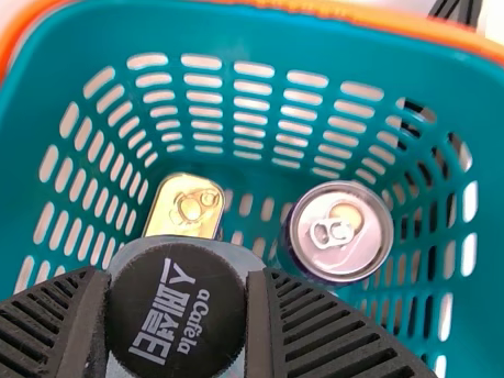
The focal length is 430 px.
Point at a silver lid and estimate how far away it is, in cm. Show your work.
Pixel: (342, 226)
Edges: (304, 195), (377, 268)
Apparent size = √((377 − 304)² + (268 − 195)²) = 103 px
Real size ≈ 5.5 cm
Depth = focal length × real size ÷ apparent size = 430 × 5.5 ÷ 103 = 23.0 cm
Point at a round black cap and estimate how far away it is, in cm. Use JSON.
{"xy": [176, 309], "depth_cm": 11.3}
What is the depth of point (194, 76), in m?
0.289
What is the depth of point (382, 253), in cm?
22.7
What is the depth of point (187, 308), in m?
0.113
